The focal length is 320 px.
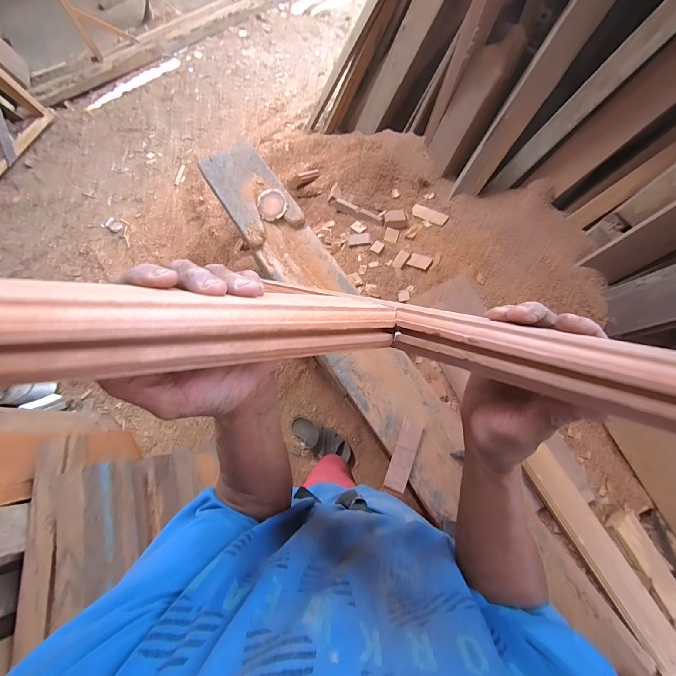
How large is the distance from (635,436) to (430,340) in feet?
3.38

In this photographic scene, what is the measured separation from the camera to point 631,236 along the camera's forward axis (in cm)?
82.0

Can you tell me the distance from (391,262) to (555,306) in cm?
51.3

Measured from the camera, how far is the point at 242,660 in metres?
0.20

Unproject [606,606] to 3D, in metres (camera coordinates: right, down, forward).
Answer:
(0.668, 0.668, 0.804)

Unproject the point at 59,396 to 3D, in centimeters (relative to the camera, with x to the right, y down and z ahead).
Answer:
(-125.8, 26.4, 145.8)

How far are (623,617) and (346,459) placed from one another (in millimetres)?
887

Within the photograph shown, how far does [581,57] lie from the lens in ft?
3.34

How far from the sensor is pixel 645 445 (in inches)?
35.26

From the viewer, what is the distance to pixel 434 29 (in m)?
1.09

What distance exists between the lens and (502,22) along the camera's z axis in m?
0.90

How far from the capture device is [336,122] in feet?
5.85

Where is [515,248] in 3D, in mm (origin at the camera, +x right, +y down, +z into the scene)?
(552, -278, 1003)

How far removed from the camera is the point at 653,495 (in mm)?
932

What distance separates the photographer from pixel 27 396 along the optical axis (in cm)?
136.0

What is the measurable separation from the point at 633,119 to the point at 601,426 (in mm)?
818

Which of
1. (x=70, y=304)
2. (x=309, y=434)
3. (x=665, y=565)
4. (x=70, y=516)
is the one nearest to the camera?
(x=70, y=304)

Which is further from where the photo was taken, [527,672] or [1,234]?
[1,234]

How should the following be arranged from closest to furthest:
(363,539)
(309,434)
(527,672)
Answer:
(527,672), (363,539), (309,434)

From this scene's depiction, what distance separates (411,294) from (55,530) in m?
1.15

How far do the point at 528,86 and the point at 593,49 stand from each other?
34.0cm

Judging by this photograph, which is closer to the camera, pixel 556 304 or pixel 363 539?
pixel 363 539

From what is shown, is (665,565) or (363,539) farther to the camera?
(665,565)
